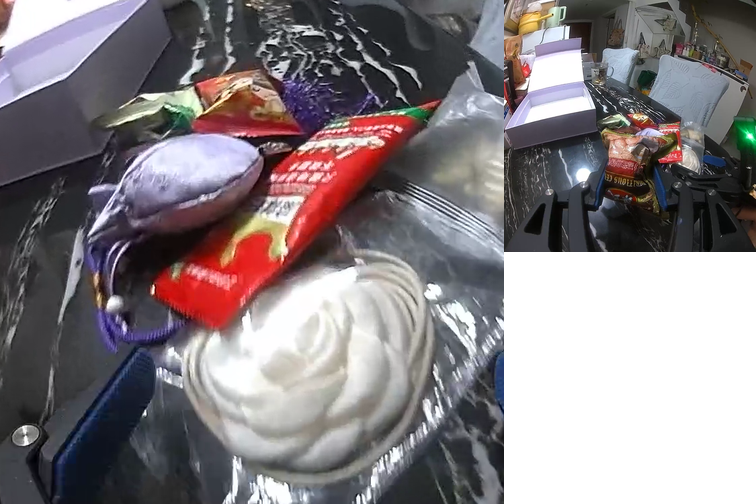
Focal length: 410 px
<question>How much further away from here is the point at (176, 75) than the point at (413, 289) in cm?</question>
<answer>19.6 centimeters</answer>
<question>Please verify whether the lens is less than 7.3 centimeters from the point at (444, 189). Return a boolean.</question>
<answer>false</answer>
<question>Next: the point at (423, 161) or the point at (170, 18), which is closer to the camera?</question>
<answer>the point at (423, 161)</answer>
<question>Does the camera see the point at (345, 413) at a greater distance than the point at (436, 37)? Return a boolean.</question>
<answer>false</answer>
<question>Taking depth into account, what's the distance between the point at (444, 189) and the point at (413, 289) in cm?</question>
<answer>4.6 centimeters</answer>
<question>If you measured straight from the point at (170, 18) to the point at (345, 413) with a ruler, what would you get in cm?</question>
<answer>52.3 centimeters</answer>
